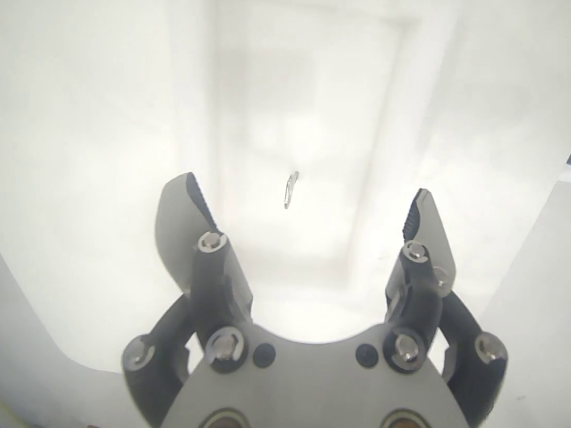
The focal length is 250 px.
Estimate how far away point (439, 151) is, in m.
0.220
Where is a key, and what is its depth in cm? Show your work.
Position in the image: (289, 189)
Opposite edges: (284, 207), (295, 171)
Span in pixels = sqrt((295 - 284)^2 + (207 - 171)^2) = 38 px
Real span: about 3.5 cm
Depth = focal length * real span / span in pixels = 250 * 3.5 / 38 = 23.0 cm
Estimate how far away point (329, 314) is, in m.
0.307
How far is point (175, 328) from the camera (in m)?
0.077
